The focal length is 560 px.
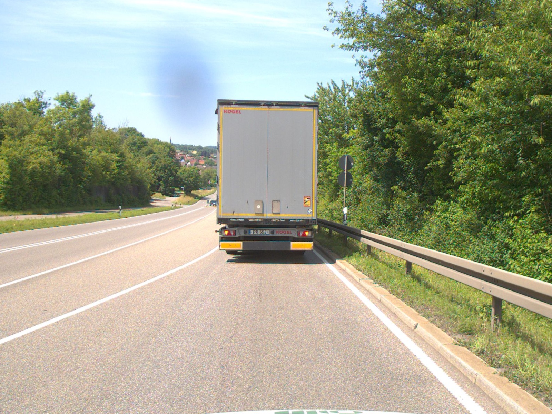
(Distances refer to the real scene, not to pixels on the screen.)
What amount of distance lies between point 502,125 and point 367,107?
31.4 feet

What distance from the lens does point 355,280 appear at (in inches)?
436

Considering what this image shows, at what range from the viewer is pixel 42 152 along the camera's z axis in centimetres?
5890

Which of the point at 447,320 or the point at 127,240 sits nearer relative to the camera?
the point at 447,320

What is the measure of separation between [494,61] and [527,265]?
3.63 meters

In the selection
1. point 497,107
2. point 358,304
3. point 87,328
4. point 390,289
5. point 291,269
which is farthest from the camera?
point 291,269

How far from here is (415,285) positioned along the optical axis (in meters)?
9.01

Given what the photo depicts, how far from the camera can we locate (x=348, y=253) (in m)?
15.0

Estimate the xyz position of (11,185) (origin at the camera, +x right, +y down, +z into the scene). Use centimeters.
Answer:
(-2278, -180, 4855)

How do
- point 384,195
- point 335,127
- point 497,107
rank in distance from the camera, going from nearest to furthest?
point 497,107, point 384,195, point 335,127

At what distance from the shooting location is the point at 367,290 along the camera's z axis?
32.0ft

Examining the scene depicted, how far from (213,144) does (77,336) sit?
8.02m

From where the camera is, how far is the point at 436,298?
8.21 meters

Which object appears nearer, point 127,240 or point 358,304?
point 358,304

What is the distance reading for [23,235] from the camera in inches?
967

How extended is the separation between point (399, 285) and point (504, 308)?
333cm

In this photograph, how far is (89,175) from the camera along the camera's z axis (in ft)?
229

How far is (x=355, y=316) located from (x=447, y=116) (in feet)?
28.1

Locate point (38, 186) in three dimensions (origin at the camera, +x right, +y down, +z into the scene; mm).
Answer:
(-22849, -1916, 54045)

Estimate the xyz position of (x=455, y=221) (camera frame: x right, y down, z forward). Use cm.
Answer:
(464, 36, 1431)

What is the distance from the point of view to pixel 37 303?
8.53m

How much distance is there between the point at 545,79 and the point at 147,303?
8.39m

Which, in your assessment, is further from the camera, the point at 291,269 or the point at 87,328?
the point at 291,269
